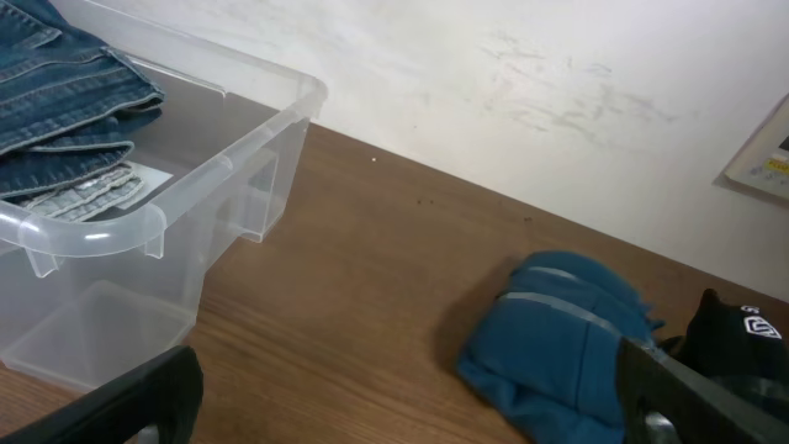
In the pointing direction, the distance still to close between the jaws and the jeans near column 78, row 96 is 246 mm.
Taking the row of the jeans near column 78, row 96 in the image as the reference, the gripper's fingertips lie below it.
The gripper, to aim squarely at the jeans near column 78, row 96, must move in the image up.
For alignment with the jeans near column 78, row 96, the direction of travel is left.
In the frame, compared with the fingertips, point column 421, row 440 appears lower.
